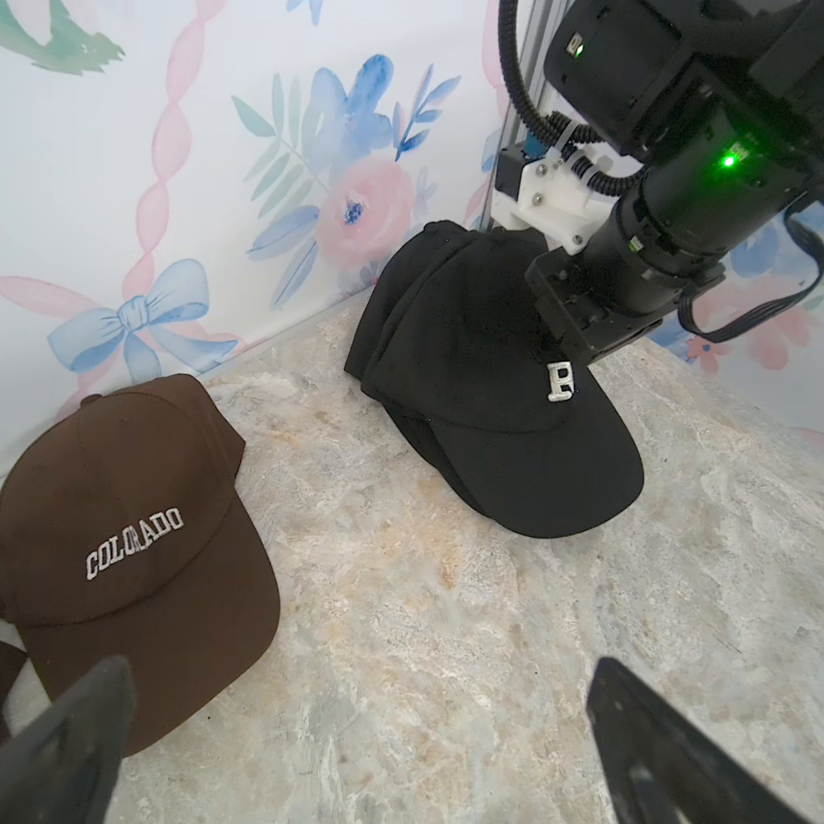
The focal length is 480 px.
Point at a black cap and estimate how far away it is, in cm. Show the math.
Position in the image: (511, 417)
Opposite edges: (416, 238), (548, 536)
Size in pixels = √((548 - 416)² + (536 - 238)²) = 326 px
Actual size ≈ 27.9 cm
Distance = focal length · actual size / size in pixels = 480 · 27.9 / 326 = 41.1 cm
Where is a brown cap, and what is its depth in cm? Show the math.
Position in the image: (128, 562)
Opposite edges: (42, 436), (235, 678)
Size in pixels = √((235 - 42)² + (678 - 436)²) = 310 px
Actual size ≈ 20.0 cm
Distance = focal length · actual size / size in pixels = 480 · 20.0 / 310 = 31.0 cm
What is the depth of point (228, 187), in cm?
42.0
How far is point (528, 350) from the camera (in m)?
0.39
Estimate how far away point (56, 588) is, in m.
0.32
